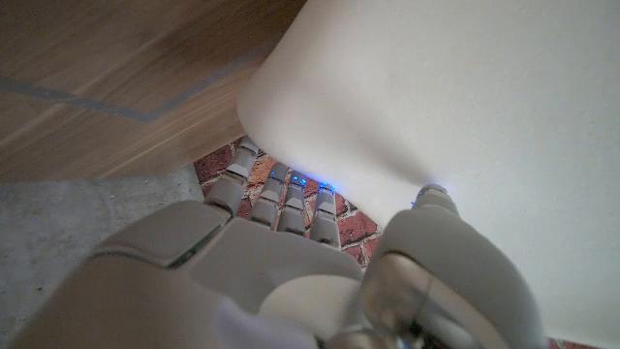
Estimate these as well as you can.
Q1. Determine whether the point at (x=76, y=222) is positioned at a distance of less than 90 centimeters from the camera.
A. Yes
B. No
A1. A. Yes

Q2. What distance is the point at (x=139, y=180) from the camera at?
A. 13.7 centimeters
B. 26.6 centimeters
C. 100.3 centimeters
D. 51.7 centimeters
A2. D. 51.7 centimeters

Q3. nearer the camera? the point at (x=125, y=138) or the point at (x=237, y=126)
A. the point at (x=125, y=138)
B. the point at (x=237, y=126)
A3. A. the point at (x=125, y=138)

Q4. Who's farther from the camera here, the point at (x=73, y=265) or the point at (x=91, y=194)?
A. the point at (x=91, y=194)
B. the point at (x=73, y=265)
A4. A. the point at (x=91, y=194)

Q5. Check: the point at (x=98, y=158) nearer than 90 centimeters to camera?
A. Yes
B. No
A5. A. Yes

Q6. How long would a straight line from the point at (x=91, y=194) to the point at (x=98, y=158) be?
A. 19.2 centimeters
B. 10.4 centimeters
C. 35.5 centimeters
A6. B. 10.4 centimeters

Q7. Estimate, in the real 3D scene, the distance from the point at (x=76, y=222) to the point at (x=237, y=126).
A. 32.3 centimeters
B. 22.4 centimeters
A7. A. 32.3 centimeters

